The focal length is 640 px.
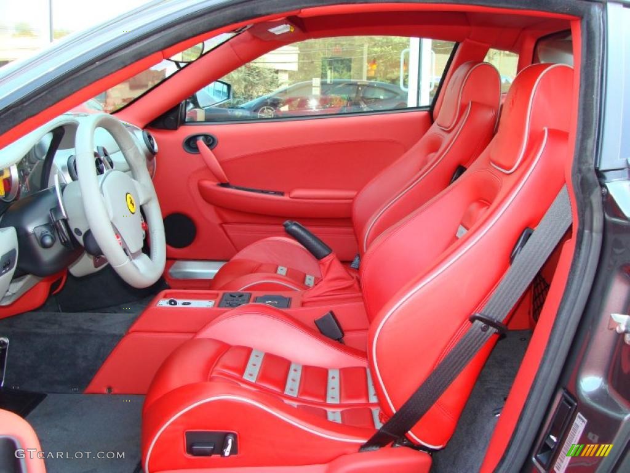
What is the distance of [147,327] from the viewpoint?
1.99 m

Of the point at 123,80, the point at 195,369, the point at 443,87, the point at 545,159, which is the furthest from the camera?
the point at 443,87

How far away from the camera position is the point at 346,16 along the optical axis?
213 cm

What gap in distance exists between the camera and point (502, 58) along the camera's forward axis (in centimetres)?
241

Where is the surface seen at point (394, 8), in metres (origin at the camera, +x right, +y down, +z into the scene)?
(0.13, -0.38, 1.08)

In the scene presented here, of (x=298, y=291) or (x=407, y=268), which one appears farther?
(x=298, y=291)

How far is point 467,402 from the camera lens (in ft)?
5.28

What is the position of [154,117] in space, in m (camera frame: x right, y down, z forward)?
(-0.68, -0.50, 2.72)

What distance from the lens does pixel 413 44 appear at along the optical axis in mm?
2803

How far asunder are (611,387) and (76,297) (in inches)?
76.4

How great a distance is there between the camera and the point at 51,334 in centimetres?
203

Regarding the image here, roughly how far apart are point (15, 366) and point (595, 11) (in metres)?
1.90

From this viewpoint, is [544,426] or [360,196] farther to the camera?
[360,196]

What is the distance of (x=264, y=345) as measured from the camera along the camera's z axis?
66.5 inches

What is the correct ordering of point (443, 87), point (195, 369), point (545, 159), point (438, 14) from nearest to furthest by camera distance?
point (545, 159)
point (195, 369)
point (438, 14)
point (443, 87)

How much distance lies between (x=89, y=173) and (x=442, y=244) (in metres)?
0.89

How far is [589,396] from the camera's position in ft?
3.54

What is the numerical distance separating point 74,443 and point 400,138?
1.82 meters

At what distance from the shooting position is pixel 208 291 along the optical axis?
7.15 feet

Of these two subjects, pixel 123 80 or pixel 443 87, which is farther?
pixel 443 87

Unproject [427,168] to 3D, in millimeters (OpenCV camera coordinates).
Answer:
(384, -231, 2180)

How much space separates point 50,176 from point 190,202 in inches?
44.8

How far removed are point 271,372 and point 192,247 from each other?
1521 millimetres
